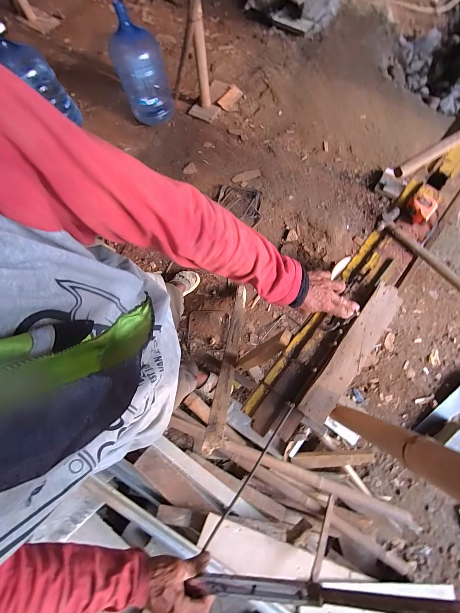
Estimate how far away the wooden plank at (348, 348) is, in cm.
52.4
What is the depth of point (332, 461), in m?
1.119
